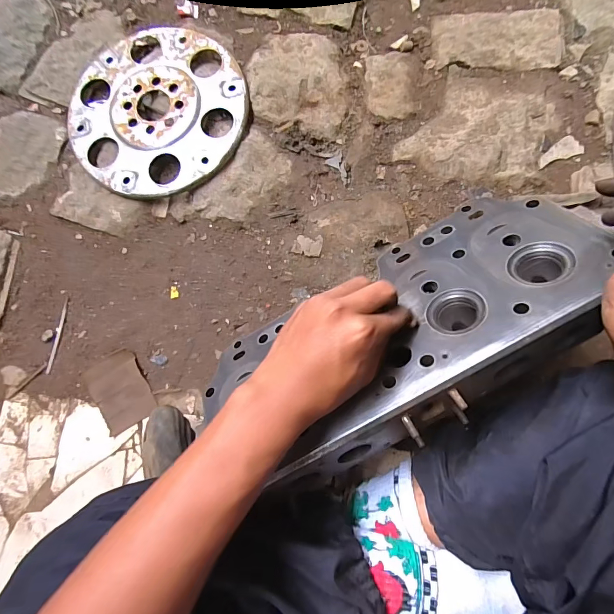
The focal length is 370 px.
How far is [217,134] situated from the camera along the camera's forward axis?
1.725 ft

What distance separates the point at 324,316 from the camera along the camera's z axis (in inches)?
10.89

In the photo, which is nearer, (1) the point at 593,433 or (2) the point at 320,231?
(1) the point at 593,433

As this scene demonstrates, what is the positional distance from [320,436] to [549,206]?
0.305m

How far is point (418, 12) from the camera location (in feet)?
1.828

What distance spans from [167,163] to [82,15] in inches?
11.36

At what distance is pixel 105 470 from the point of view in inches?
19.22

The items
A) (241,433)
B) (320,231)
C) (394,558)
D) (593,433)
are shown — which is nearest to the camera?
(241,433)

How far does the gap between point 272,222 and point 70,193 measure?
0.980 ft

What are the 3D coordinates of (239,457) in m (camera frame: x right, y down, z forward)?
(-0.047, 0.104, 0.254)

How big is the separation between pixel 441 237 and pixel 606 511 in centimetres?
26.8

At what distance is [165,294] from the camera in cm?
51.9

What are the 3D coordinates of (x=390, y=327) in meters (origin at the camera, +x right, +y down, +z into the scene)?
(0.067, 0.016, 0.297)

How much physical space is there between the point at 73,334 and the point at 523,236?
574mm

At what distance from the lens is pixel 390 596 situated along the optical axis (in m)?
0.339

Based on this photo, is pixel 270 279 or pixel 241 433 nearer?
pixel 241 433

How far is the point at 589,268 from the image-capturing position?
296mm

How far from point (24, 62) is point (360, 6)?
51.4 centimetres

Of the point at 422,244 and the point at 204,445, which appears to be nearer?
the point at 204,445

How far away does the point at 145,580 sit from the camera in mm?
215

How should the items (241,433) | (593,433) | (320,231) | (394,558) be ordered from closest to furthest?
(241,433) < (593,433) < (394,558) < (320,231)

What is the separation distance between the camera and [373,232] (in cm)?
49.6

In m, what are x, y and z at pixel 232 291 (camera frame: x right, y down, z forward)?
(-0.103, -0.022, 0.509)
